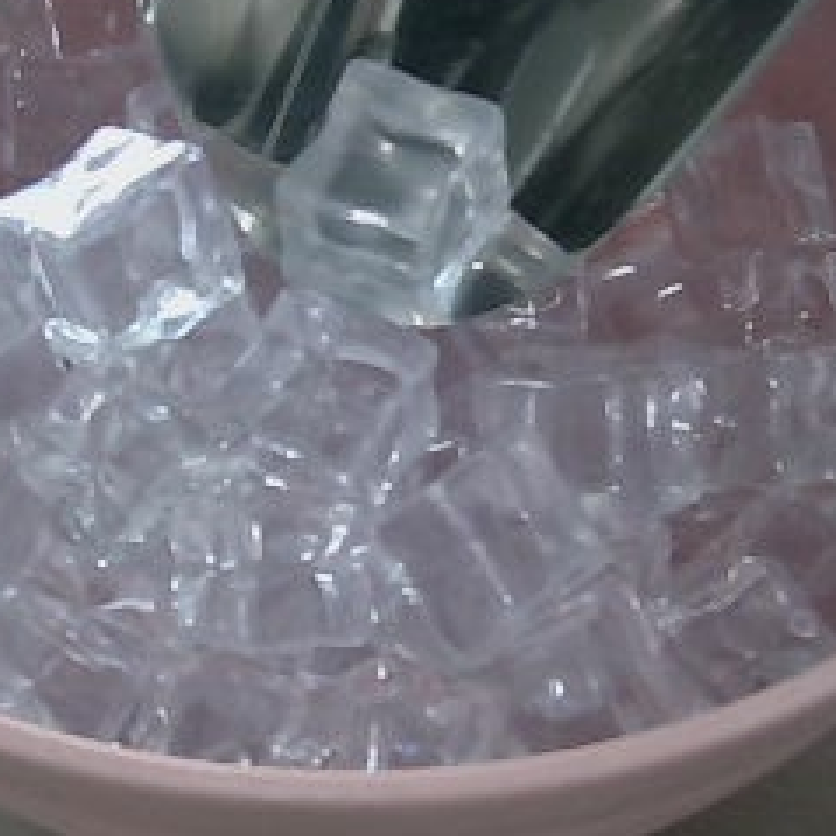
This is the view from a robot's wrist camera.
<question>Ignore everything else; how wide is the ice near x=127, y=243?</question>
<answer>approximately 2.7cm</answer>
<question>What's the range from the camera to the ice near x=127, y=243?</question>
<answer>approximately 21.7cm</answer>
